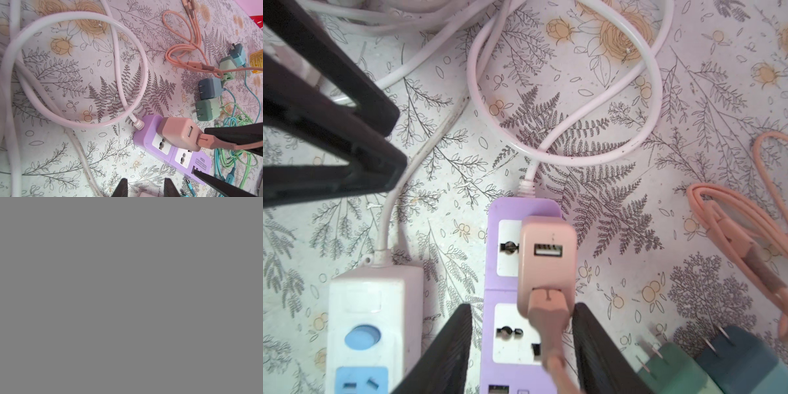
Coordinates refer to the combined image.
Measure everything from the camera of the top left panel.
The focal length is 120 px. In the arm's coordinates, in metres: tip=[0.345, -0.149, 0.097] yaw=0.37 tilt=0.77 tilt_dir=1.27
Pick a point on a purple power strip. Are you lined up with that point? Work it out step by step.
Purple power strip: at (147, 136)
Going straight down, the gripper lands at: (111, 161)
Error right in the picture ≈ 0.038 m
Error up in the picture ≈ 0.031 m
Picture right, in the arm's axes = (cos(yaw), sin(yaw)) = (cos(0.37), sin(0.37)) = (0.932, 0.362)
Picture up, in the arm's axes = (-sin(yaw), cos(yaw)) = (-0.362, 0.932)
Move = error right × picture right + error up × picture up = 0.038 × (0.932, 0.362) + 0.031 × (-0.362, 0.932) = (0.024, 0.043) m
Target = tip + move = (0.345, -0.149) + (0.024, 0.043) = (0.369, -0.106) m
Length of the move = √(0.024² + 0.043²) = 0.049 m
Lined up (within 0.02 m)? 0.049 ≥ 0.02, so no
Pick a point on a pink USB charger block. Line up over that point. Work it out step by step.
Pink USB charger block: at (179, 134)
Going straight down, the gripper lands at: (111, 161)
Error right in the picture ≈ 0.053 m
Error up in the picture ≈ 0.035 m
Picture right, in the arm's axes = (cos(yaw), sin(yaw)) = (cos(0.37), sin(0.37)) = (0.932, 0.362)
Picture up, in the arm's axes = (-sin(yaw), cos(yaw)) = (-0.362, 0.932)
Move = error right × picture right + error up × picture up = 0.053 × (0.932, 0.362) + 0.035 × (-0.362, 0.932) = (0.037, 0.052) m
Target = tip + move = (0.345, -0.149) + (0.037, 0.052) = (0.382, -0.097) m
Length of the move = √(0.037² + 0.052²) = 0.064 m
Lined up before moving (within 0.02 m)? 0.064 ≥ 0.02, so no
